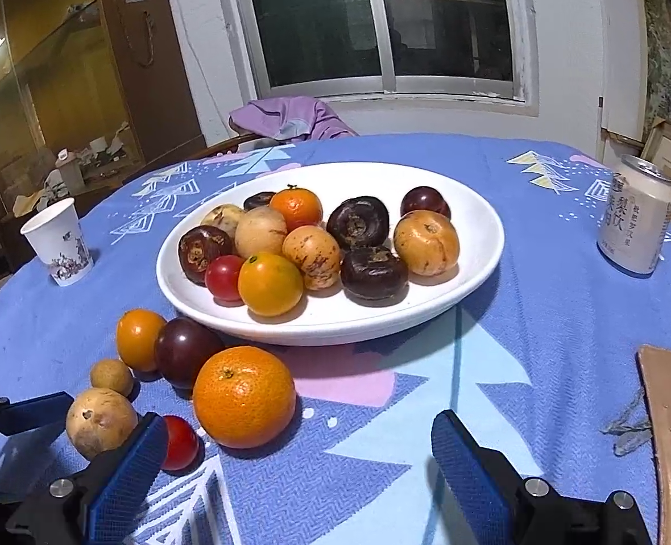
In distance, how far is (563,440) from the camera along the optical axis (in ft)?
0.418

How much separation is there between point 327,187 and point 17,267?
185.8cm

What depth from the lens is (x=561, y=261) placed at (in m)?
0.247

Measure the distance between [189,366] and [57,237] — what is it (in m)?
0.264

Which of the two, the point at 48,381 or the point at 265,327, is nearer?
the point at 265,327

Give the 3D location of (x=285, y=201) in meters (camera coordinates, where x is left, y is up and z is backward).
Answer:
(0.039, 0.058, -0.276)

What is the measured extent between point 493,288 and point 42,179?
6.660ft

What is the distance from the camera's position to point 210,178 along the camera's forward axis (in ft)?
1.667

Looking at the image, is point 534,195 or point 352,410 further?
point 534,195

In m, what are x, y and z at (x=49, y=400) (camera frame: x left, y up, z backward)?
(0.168, -0.070, -0.145)

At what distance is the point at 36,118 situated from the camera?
109.2 centimetres

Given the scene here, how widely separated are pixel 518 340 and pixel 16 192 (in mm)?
2153

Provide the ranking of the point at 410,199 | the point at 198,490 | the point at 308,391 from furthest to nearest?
the point at 410,199, the point at 308,391, the point at 198,490

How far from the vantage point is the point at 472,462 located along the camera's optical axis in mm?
80

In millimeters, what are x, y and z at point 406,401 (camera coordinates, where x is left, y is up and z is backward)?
(-36, -63, -162)

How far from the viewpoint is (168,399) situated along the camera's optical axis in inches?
6.93

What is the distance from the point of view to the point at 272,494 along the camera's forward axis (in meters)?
0.128

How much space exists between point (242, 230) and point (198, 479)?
0.526ft

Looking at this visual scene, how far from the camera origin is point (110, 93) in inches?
36.65

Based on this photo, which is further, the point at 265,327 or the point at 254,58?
the point at 254,58

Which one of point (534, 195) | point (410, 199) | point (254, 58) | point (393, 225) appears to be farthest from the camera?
point (254, 58)

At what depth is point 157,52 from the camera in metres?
1.037

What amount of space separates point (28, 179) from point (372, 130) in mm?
1748
